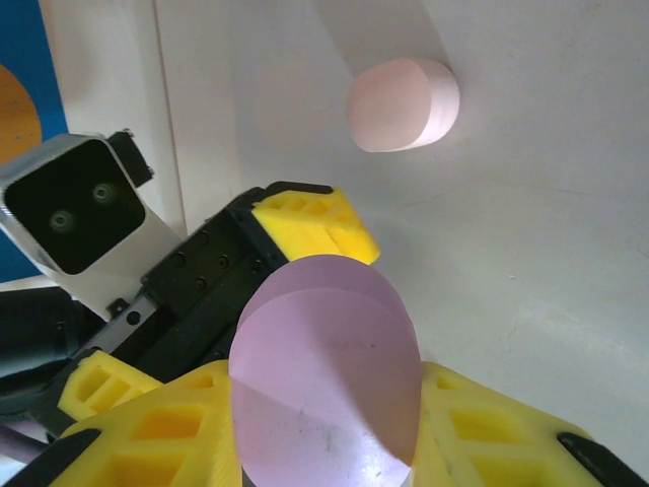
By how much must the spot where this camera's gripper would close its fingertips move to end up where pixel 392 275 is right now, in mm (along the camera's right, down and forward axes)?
(42, -14, 152)

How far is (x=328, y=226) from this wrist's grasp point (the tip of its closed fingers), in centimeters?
7.8

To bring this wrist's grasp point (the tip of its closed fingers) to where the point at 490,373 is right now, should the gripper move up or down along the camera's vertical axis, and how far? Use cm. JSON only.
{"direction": "down", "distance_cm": 3.2}

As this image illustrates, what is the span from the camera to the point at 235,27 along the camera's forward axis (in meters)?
0.350

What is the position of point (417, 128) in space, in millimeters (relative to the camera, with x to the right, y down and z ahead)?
(42, -51, 175)

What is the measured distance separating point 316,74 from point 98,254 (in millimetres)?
181

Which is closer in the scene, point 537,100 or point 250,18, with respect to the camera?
point 537,100

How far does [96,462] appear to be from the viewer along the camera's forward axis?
0.055 metres

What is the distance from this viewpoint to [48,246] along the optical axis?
14.3cm

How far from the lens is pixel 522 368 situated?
184mm

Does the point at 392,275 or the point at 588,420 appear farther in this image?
the point at 392,275

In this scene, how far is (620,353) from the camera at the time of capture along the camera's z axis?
0.148 m

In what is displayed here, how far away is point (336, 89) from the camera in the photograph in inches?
10.00

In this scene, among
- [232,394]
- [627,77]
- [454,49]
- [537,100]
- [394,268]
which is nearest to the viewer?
[232,394]

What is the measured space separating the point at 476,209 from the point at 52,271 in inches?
7.21

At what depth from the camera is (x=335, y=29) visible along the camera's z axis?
0.796ft

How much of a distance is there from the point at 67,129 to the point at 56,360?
0.449 metres

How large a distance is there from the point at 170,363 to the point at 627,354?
18.1cm

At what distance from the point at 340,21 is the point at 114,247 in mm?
181

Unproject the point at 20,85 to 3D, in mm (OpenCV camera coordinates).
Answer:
(-381, -199, 499)

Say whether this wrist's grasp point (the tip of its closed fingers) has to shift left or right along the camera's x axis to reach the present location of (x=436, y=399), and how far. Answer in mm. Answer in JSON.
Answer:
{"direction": "right", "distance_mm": 20}

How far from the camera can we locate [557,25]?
143 mm

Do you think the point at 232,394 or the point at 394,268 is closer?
the point at 232,394

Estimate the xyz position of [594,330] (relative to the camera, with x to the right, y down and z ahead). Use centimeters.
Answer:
(10.6, 3.4, 15.4)

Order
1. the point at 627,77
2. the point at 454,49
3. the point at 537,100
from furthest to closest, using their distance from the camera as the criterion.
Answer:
the point at 454,49
the point at 537,100
the point at 627,77

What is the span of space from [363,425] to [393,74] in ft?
0.501

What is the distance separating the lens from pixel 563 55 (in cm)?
14.3
